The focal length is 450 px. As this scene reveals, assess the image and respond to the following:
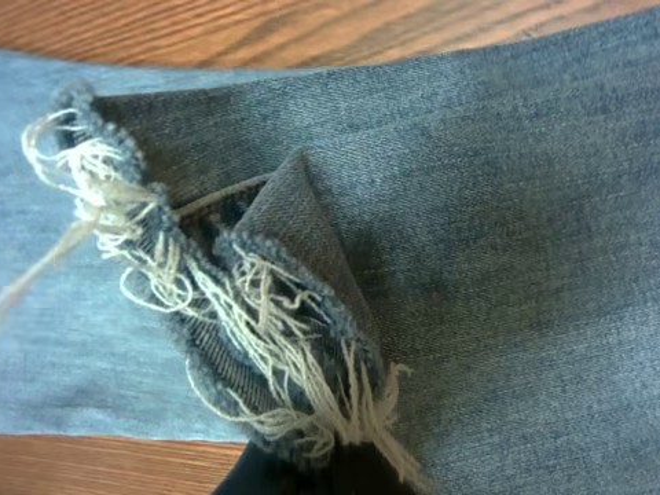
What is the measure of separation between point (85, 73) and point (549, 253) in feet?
0.861

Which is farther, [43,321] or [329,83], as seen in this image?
[43,321]

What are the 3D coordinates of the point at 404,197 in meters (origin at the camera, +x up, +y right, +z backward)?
(0.022, 0.033, -0.198)

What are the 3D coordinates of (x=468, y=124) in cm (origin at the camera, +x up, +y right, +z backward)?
(5.1, 5.8, -18.8)

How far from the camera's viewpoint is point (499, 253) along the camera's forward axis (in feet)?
0.625

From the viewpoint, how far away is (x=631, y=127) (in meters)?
0.171

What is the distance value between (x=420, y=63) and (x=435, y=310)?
0.353ft

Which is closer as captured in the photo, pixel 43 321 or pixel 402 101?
pixel 402 101

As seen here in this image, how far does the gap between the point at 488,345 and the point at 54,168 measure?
0.858ft

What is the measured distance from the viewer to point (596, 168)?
17.6cm

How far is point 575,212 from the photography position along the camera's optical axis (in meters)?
0.181

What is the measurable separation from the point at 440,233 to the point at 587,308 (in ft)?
0.214

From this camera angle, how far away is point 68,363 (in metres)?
0.282

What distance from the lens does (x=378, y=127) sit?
0.655 feet

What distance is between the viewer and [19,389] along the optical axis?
11.83 inches

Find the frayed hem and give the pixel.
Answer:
(249,343)

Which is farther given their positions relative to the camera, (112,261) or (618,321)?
(112,261)

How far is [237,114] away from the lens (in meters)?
0.209
